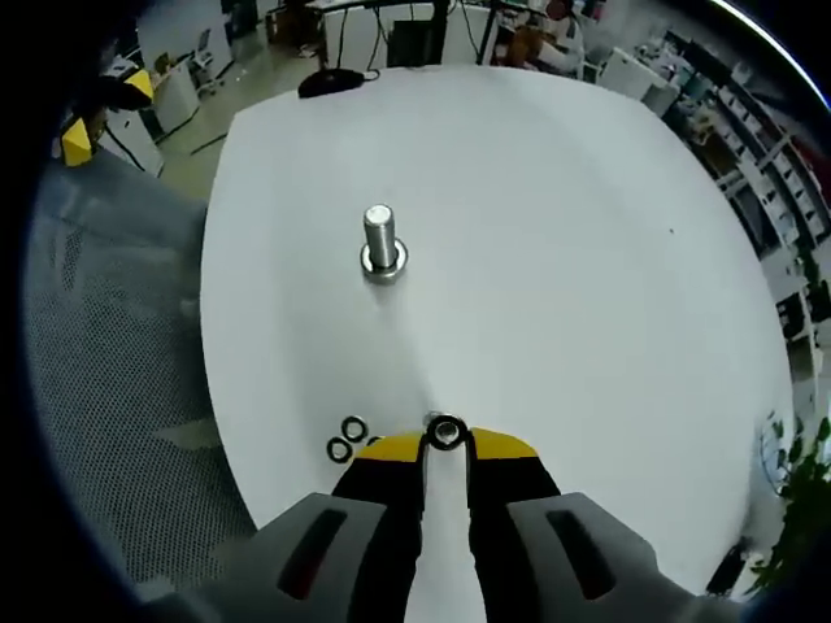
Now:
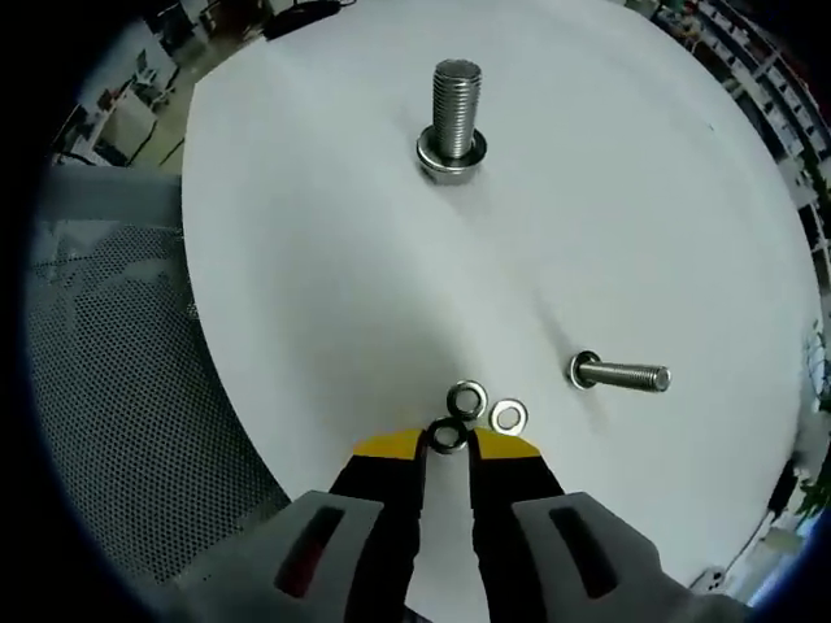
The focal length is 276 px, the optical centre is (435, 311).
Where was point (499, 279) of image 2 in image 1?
[395, 355]
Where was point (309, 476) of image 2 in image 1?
[249, 453]
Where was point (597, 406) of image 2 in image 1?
[456, 460]
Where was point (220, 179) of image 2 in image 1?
[235, 230]
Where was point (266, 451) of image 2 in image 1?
[225, 429]
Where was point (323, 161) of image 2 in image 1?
[306, 245]
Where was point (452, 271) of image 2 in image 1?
[365, 344]
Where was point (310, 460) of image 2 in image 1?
[253, 442]
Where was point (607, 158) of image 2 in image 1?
[521, 269]
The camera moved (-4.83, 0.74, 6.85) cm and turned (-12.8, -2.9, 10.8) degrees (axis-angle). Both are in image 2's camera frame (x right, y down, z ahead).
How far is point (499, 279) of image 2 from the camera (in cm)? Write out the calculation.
Match in image 1: (395, 355)
Lens distortion: small
Without the rotation = (395, 355) rotated by (12.8, 2.9, -10.8) degrees = (413, 299)
Parallax in x = 413 - 499 = -86 px
Pixels from centre = 413 - 435 = -22 px
Depth = (focal length * move right - pixels from centre * move ahead) / parallax = (276 * (-4.83) - (-22) * 6.85) / (-86) = (-1333.08 - (-150.7)) / (-86) = -1182.38 / (-86) = 13.7 cm
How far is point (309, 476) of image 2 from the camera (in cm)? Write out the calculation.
Match in image 1: (249, 453)
Lens distortion: too large to triangulate
Depth: about 11.8 cm
